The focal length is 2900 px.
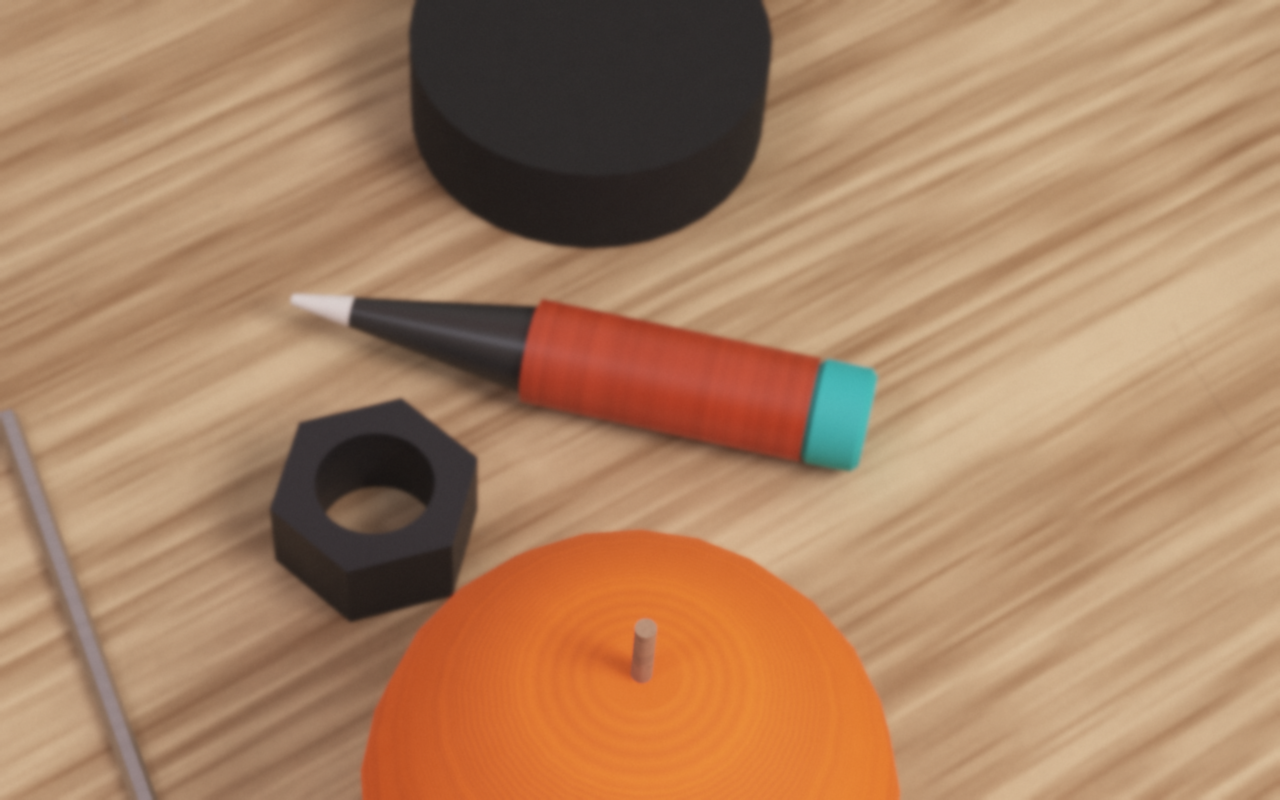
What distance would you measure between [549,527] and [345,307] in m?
0.044

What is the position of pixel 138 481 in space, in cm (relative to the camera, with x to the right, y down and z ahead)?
(-7.1, 1.2, 41.3)

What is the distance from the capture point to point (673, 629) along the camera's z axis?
0.334m

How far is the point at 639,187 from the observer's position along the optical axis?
430mm

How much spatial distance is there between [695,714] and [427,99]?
13.9 cm

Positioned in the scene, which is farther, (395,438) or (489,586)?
(395,438)

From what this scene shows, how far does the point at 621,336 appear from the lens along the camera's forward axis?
41.3 cm

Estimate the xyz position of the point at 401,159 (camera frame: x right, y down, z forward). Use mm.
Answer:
(-37, -37, 450)

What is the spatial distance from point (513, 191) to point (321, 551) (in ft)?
0.231

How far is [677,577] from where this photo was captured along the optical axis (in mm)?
340

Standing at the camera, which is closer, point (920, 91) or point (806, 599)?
point (806, 599)

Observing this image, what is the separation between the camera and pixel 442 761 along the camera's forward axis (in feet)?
1.087

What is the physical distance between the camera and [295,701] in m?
0.394

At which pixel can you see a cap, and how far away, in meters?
[589,111], 0.434 meters

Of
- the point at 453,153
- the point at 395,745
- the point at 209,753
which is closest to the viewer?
the point at 395,745

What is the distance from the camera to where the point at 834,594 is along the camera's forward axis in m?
0.408

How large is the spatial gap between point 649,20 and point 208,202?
0.239 ft

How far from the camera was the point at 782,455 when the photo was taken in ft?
1.359
